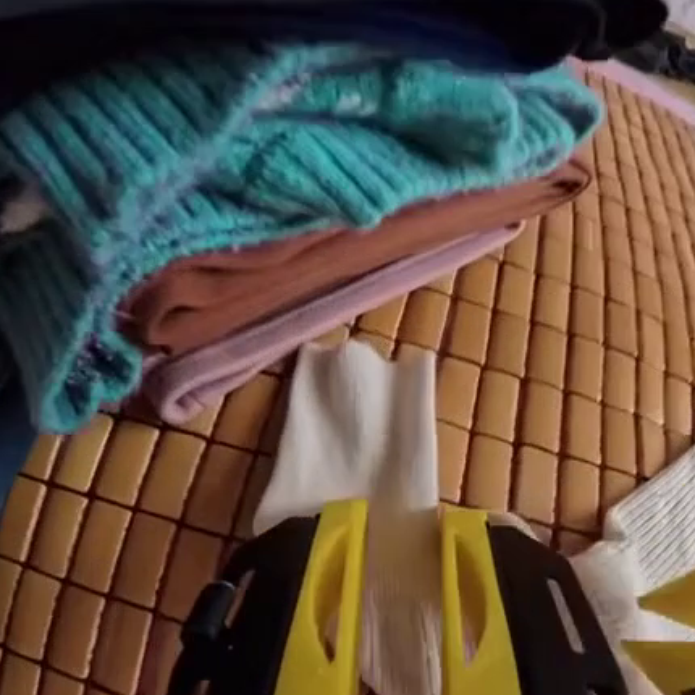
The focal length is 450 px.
**Checking: how far is the spot at pixel (138, 518) from my camera right now (metres)?**
0.164 meters

**Would you say the spot at pixel (225, 493) lies more than 0.4 meters from where the camera is?**
No

**Checking: how far is the spot at pixel (173, 551) from the spot at pixel (147, 463) (metres)?**
0.038 meters

**Please compare the spot at pixel (681, 464) and the spot at pixel (173, 551) and say which is nearer to the camera.**
The spot at pixel (173, 551)

**Can you estimate how far the spot at pixel (138, 518) is from the spot at pixel (608, 532) (metres)?**
0.205 meters

**What depth would a depth sensor at the camera report for the spot at pixel (251, 408) (metres)?**
0.190 meters

**The spot at pixel (608, 532): more than 0.3 meters from the lens or not?**
No

